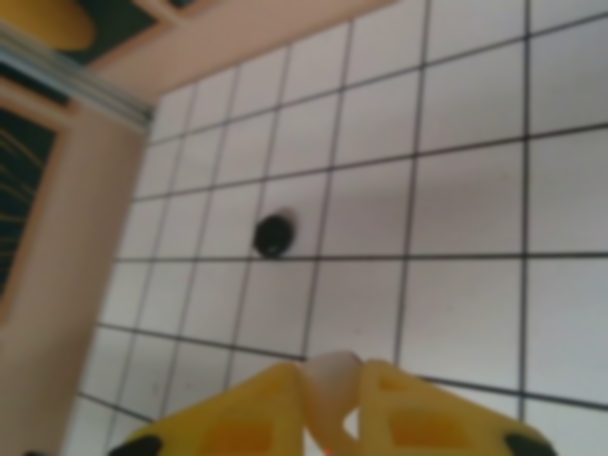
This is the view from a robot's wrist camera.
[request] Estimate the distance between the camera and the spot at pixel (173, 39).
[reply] 64.1 cm
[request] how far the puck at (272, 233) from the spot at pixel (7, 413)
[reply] 49.9 cm
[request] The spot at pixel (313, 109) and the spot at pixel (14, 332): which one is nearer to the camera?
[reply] the spot at pixel (313, 109)
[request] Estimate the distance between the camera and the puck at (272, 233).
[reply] 49.1 cm
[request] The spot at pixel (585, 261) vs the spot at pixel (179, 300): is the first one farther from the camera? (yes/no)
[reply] no
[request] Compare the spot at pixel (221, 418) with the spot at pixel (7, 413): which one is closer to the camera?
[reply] the spot at pixel (221, 418)
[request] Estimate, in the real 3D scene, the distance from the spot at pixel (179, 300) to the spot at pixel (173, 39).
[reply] 36.9 cm
